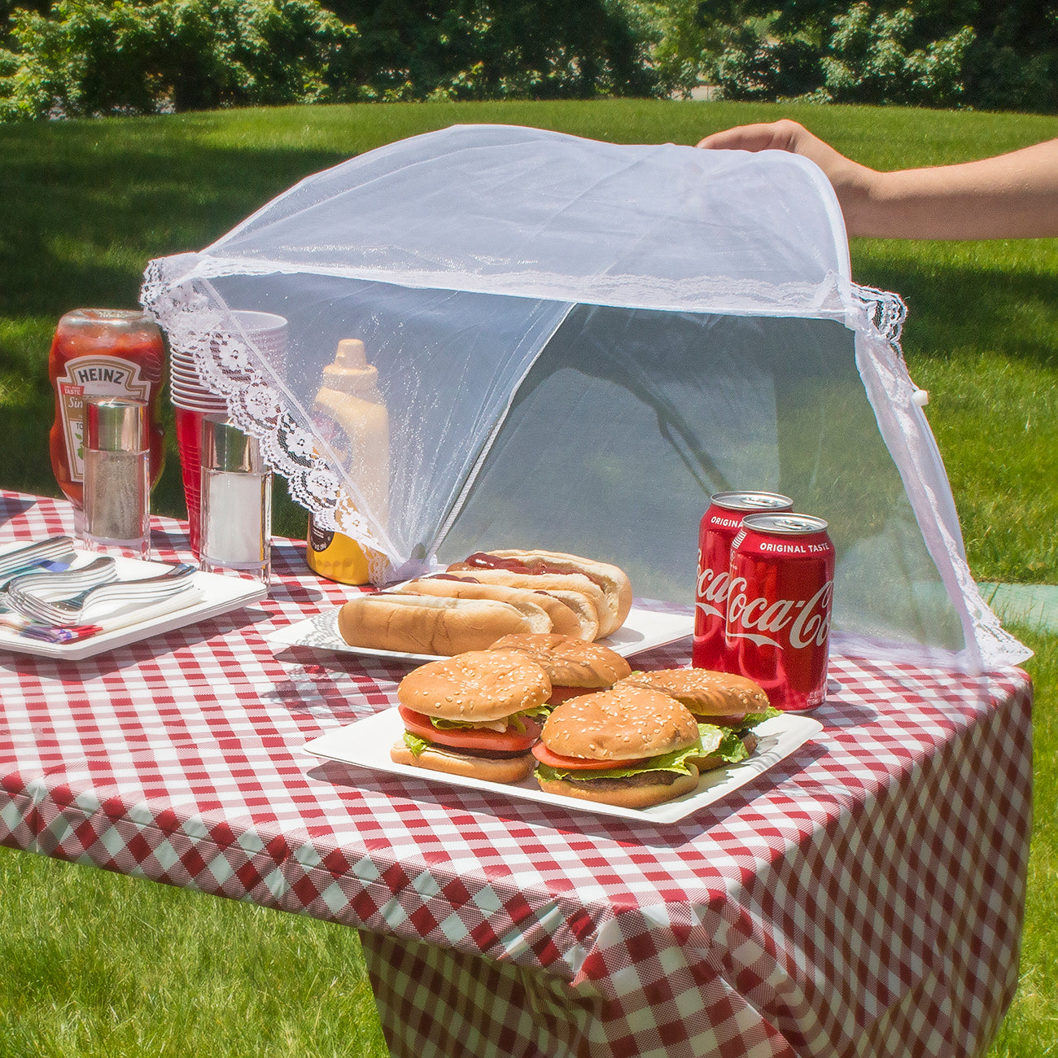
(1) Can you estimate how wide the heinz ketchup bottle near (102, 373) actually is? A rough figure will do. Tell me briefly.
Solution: The heinz ketchup bottle near (102, 373): about 0.1 m.
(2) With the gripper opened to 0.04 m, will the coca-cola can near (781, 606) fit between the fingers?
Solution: No
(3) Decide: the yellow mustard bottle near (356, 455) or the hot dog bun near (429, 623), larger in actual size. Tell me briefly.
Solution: Going with the yellow mustard bottle.
